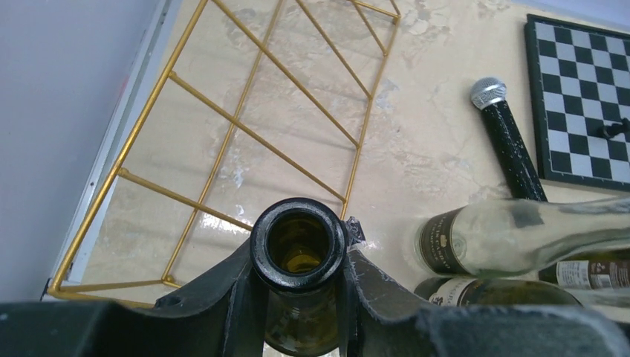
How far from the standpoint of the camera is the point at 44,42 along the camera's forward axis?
1.129ft

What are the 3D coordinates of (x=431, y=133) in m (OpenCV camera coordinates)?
(0.176, -0.076, 0.504)

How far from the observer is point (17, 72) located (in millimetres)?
321

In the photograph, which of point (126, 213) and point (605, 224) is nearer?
point (605, 224)

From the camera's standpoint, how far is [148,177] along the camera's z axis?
0.42 m

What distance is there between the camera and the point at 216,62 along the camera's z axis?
0.48 metres

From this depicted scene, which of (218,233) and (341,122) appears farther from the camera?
(341,122)

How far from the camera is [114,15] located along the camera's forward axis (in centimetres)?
44.3

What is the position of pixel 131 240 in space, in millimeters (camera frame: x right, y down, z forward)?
(-239, 75, 402)

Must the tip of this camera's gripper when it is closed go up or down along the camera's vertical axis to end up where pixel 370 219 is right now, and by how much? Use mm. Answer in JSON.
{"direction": "down", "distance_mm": 30}

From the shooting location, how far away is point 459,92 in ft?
1.75

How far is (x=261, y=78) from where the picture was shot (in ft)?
1.60

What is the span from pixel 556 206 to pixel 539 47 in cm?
44.3

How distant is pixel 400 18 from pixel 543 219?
43.7 centimetres

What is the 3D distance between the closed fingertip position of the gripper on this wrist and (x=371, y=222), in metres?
0.32

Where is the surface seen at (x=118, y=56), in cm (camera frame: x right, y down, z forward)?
(-30.0, -18.6, 47.0)

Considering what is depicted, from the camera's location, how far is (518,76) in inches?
21.98

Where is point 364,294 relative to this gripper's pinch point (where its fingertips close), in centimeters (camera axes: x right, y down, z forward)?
(1.9, 0.3, -7.2)

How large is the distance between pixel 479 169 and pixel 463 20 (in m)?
0.29

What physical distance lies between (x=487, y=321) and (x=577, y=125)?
648 mm

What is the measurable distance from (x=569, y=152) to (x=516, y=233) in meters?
0.34

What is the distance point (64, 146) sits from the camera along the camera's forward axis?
0.40 m

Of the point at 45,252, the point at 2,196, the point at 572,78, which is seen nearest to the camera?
the point at 2,196

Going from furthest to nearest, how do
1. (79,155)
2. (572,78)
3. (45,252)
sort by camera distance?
(572,78) > (79,155) > (45,252)

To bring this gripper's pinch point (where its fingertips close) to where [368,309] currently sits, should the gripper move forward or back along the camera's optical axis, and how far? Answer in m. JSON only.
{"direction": "back", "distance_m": 0.115}

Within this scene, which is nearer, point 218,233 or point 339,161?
point 218,233

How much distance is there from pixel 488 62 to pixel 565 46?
149mm
